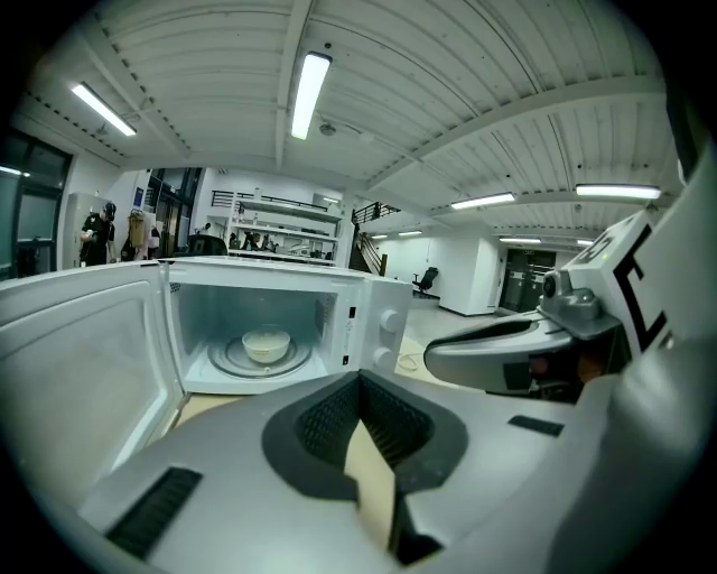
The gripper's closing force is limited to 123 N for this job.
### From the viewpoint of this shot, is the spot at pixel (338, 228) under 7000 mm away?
yes

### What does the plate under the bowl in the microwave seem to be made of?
It seems to be made of glass.

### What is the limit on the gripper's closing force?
The closing force is limited to 123 N.

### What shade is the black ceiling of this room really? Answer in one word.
White

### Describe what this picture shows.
A fisheye view from a robot's gripper shows an open white microwave with a bowl inside, another robot arm to the right, and a large room with shelves and ceiling lights behind.

